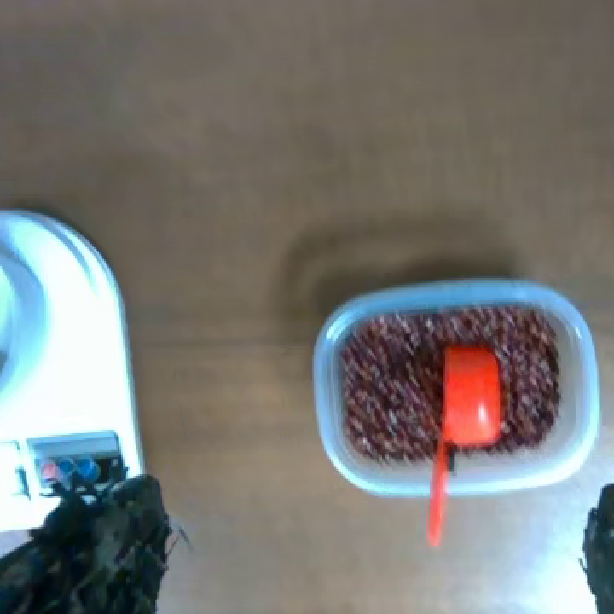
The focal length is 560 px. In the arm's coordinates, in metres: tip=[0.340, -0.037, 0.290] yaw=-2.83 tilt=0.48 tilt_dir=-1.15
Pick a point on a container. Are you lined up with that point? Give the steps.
Container: pixel (488, 474)
Where the gripper would land: (410, 381)
Offset right in the image ≈ 0.046 m
Offset up in the image ≈ -0.052 m
Image right, in the arm's axes = (cos(yaw), sin(yaw)) = (cos(-2.83), sin(-2.83)) = (-0.952, -0.307)
Image up, in the arm's axes = (-sin(yaw), cos(yaw)) = (0.307, -0.952)
Move = offset right × image right + offset up × image up = 0.046 × (-0.952, -0.307) + (-0.052) × (0.307, -0.952) = (-0.060, 0.035) m
Target = tip + move = (0.340, -0.037) + (-0.060, 0.035) = (0.280, -0.002) m
Distance to move = √((-0.060)² + 0.035²) = 0.069 m
Lined up (within 0.02 m)? 0.069 ≥ 0.02, so no
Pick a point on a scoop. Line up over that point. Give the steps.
Scoop: pixel (469, 420)
Where the gripper would land: (410, 381)
Offset right in the image ≈ 0.035 m
Offset up in the image ≈ -0.020 m
Image right, in the arm's axes = (cos(yaw), sin(yaw)) = (cos(-2.83), sin(-2.83)) = (-0.952, -0.307)
Image up, in the arm's axes = (-sin(yaw), cos(yaw)) = (0.307, -0.952)
Move = offset right × image right + offset up × image up = 0.035 × (-0.952, -0.307) + (-0.020) × (0.307, -0.952) = (-0.039, 0.008) m
Target = tip + move = (0.340, -0.037) + (-0.039, 0.008) = (0.301, -0.029) m
Distance to move = √((-0.039)² + 0.008²) = 0.040 m
Lined up before moving (within 0.02 m)? 0.040 ≥ 0.02, so no
